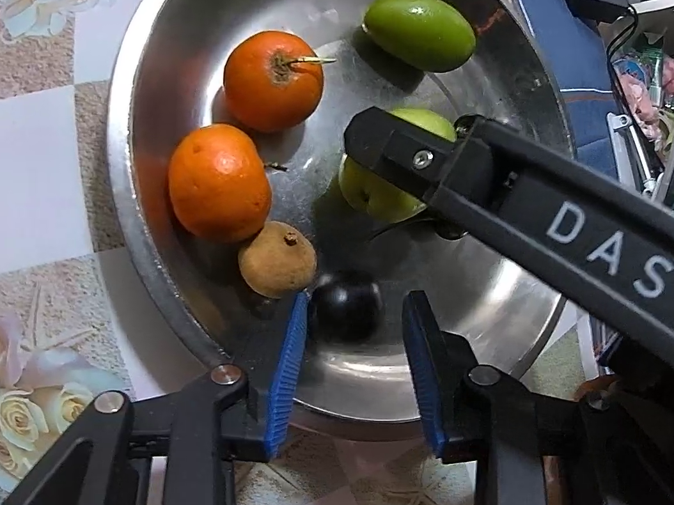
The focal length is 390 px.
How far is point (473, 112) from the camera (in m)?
0.212
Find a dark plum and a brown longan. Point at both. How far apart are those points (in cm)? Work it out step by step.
Dark plum: at (347, 314), depth ≈ 12.0 cm
Brown longan: at (278, 259), depth ≈ 12.1 cm
Difference across the image ≈ 2.8 cm
Depth difference = 12.1 - 12.0 = 0.1 cm
Straight-line distance = √(difference across the image² + depth difference²) = √(2.8² + 0.1²) = 2.8 cm
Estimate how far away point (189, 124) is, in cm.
12.8
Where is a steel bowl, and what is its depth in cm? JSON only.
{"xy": [139, 132], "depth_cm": 9.9}
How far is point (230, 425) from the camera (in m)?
0.063
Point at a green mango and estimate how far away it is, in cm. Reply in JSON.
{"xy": [421, 29], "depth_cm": 16.2}
